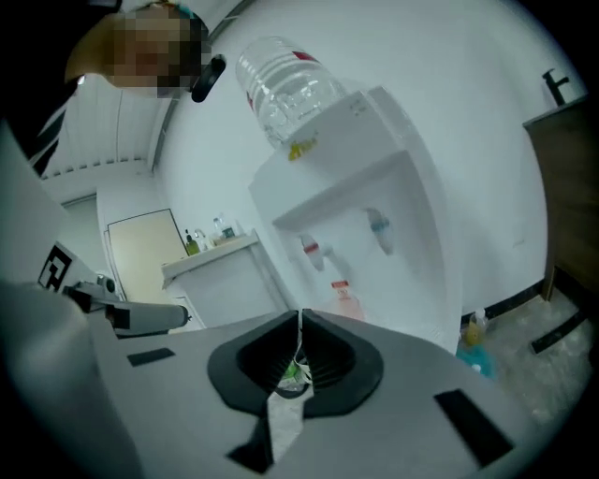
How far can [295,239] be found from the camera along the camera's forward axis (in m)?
0.273

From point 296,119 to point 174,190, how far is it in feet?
5.729

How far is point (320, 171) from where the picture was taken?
0.187 metres

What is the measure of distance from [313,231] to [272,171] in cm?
12.7

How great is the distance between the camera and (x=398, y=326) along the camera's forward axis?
215 millimetres

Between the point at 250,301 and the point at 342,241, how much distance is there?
0.628 metres

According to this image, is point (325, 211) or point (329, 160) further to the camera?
point (325, 211)

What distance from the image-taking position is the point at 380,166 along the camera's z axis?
0.151 meters

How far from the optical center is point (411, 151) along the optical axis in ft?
0.409

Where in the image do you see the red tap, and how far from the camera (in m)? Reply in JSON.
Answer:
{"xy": [312, 250], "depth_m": 0.217}

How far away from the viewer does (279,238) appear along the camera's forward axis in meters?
0.268

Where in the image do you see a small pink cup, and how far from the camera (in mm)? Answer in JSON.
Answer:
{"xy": [348, 302], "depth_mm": 258}

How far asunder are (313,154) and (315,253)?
0.147 m

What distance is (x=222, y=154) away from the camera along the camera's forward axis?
2.459 feet

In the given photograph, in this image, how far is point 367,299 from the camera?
23.6cm

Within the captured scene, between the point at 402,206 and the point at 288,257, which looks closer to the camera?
the point at 402,206

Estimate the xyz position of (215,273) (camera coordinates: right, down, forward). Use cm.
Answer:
(-37.9, 15.7, 56.8)

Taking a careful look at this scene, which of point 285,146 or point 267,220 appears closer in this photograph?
point 285,146

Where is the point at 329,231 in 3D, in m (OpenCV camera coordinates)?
(0.050, -0.012, 0.237)
